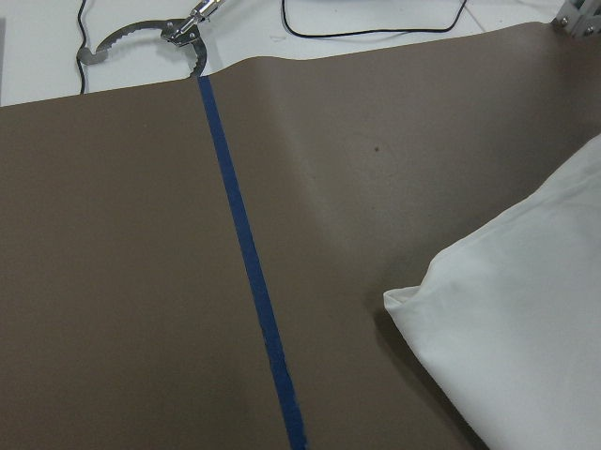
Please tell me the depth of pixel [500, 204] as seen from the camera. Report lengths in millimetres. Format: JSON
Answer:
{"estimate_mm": 334}
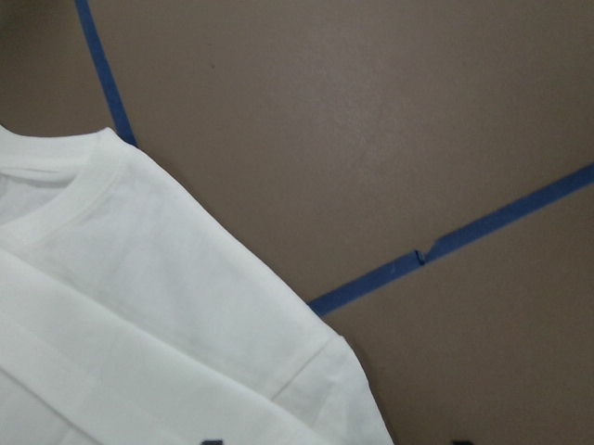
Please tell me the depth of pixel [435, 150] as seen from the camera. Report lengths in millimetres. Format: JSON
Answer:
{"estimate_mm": 254}
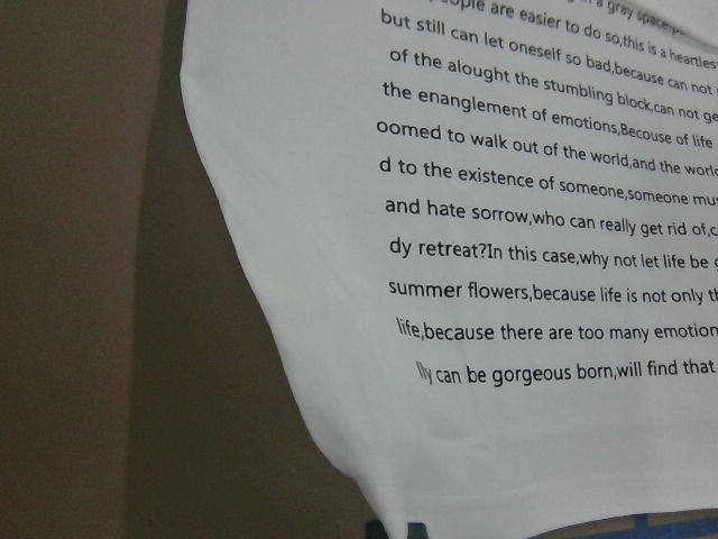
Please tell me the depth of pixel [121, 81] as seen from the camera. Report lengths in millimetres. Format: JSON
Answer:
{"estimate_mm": 246}
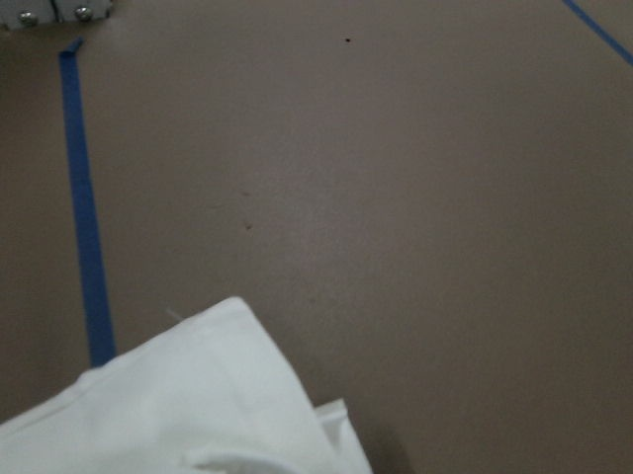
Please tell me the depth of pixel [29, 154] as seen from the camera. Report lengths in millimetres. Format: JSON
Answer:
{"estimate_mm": 242}
